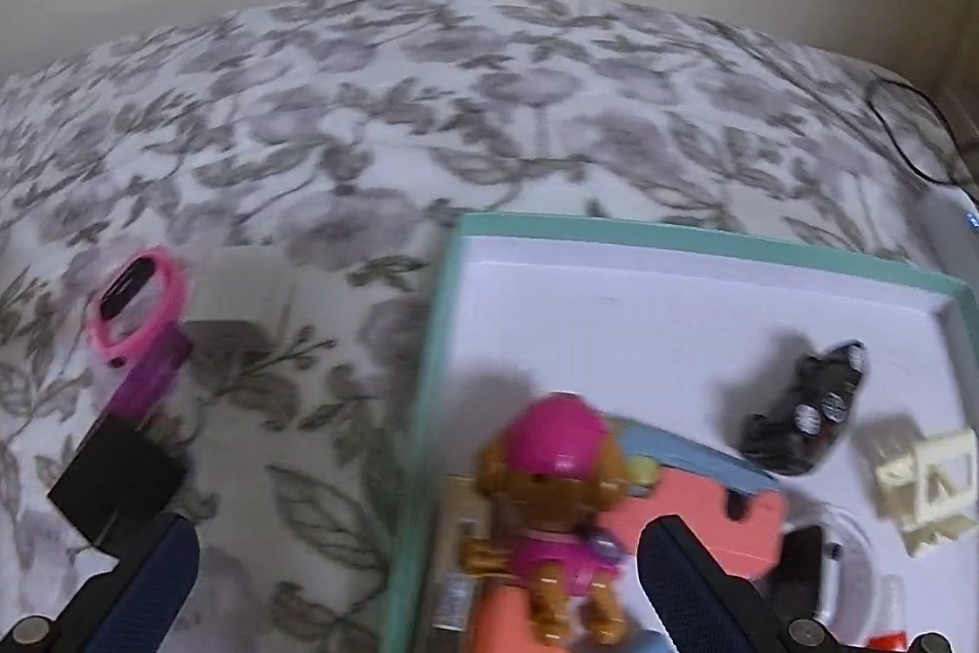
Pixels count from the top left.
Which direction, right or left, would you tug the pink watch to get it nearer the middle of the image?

Right

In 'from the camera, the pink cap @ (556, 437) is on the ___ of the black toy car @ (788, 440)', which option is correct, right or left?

Left

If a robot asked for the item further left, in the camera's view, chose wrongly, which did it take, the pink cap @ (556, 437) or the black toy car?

The black toy car

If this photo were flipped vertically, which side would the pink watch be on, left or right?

Left

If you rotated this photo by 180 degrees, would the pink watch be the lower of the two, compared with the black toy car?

Yes

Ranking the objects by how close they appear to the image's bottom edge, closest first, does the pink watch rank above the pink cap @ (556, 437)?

No

